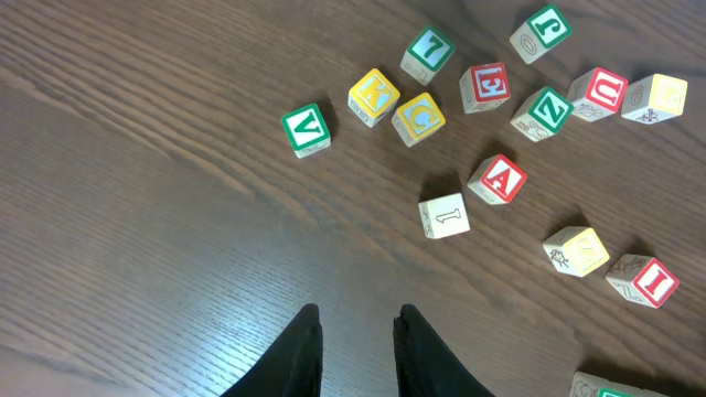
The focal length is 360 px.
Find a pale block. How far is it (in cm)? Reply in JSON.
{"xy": [442, 211], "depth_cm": 27.7}
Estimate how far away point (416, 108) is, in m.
0.281
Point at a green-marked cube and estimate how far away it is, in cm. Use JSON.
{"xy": [302, 121], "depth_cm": 27.6}
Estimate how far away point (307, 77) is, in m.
0.309
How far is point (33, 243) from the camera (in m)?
0.288
